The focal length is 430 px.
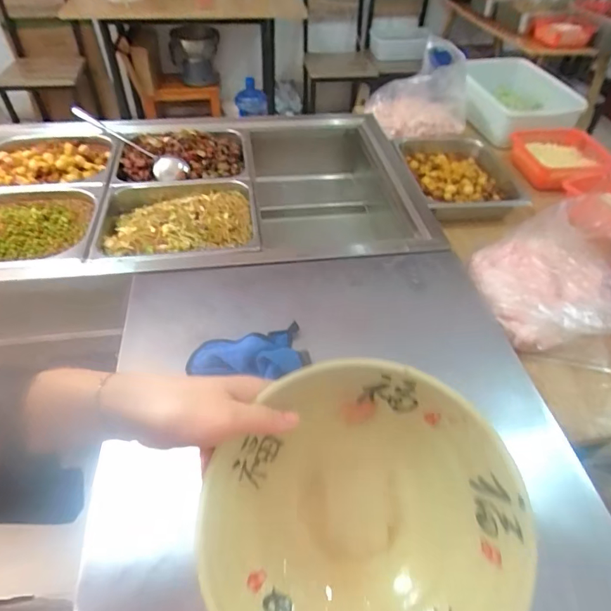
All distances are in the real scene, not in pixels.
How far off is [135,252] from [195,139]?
0.369 meters

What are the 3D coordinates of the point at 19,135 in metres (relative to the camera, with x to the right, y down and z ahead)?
(-0.713, -0.423, 1.069)

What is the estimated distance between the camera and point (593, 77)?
201.4 cm

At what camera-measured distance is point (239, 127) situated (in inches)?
46.26

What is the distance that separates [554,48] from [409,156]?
1246 mm

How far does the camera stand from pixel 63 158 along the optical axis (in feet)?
3.375

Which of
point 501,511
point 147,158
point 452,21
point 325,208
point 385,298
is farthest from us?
point 452,21

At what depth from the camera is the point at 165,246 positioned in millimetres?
852

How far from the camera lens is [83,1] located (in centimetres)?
197.4

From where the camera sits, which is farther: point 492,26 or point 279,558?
point 492,26

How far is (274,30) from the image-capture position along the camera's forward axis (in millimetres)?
1998

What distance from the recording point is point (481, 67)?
4.325 ft

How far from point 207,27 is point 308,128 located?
5.062 feet

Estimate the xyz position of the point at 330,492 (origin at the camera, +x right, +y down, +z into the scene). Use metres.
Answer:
(0.021, 0.158, 0.361)

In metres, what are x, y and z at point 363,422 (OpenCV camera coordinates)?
(0.048, 0.097, 0.356)

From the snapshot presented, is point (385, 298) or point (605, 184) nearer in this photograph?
point (385, 298)

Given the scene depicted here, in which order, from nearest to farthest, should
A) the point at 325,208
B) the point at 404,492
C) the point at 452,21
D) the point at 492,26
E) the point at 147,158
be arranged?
the point at 404,492
the point at 147,158
the point at 325,208
the point at 492,26
the point at 452,21

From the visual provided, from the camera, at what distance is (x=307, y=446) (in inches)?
14.23

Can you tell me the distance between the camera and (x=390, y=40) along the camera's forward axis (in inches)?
96.06

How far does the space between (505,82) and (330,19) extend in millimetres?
1512

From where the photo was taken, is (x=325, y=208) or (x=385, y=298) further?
(x=325, y=208)

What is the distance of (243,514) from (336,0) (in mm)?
2685

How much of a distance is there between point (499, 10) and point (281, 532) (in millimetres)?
2378
